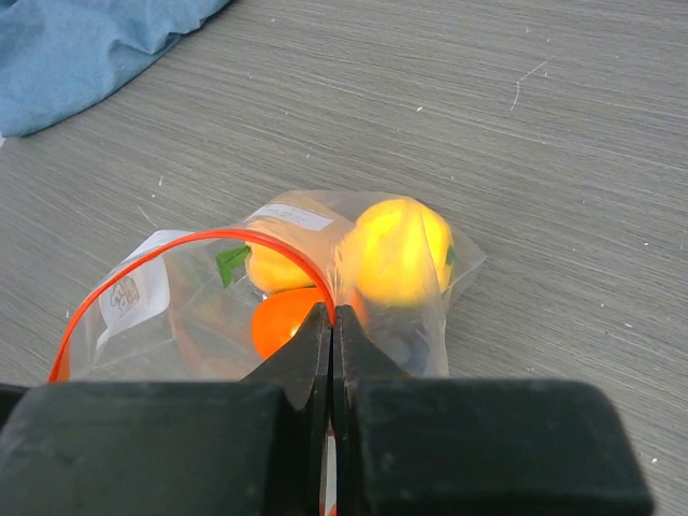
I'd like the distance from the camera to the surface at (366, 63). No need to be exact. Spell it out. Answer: forty-one centimetres
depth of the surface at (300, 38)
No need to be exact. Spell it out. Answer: forty-four centimetres
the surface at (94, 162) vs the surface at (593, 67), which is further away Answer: the surface at (94, 162)
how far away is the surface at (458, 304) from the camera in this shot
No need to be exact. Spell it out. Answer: thirty-four centimetres
